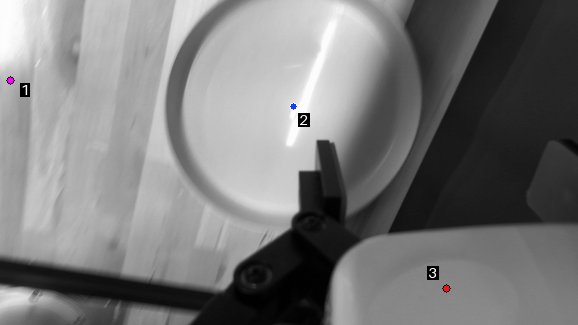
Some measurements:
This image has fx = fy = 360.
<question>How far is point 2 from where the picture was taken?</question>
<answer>approx. 35.4 cm</answer>
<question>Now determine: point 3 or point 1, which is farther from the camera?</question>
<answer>point 1</answer>
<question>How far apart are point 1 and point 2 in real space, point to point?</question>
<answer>approx. 25.1 cm</answer>
